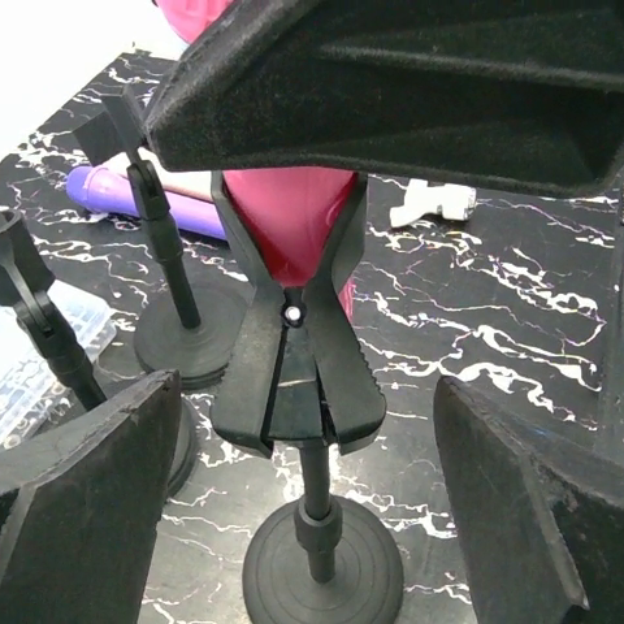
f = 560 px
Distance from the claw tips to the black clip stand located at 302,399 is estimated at 2.5 centimetres.
